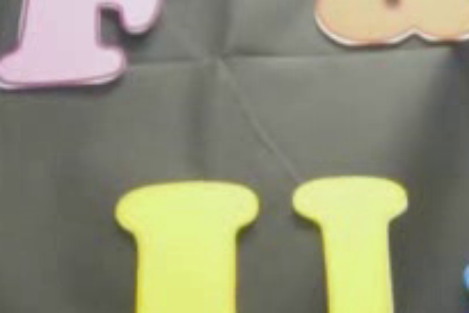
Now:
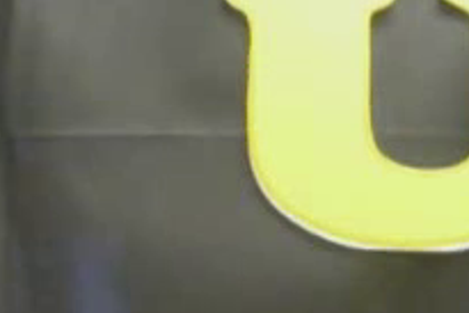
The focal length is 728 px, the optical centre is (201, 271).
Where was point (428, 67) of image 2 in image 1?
[285, 272]
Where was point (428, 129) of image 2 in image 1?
out of view
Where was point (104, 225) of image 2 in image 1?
out of view
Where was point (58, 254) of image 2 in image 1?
out of view
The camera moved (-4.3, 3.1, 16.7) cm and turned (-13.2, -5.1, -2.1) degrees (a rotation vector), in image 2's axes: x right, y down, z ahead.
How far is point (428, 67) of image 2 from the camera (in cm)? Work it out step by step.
Same point in image 1: (285, 272)
Lens distortion: too large to triangulate
Depth ~ 65.8 cm
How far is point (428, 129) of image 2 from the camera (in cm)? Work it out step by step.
Same point in image 1: out of view, so can't triangulate
Depth ~ 65.6 cm
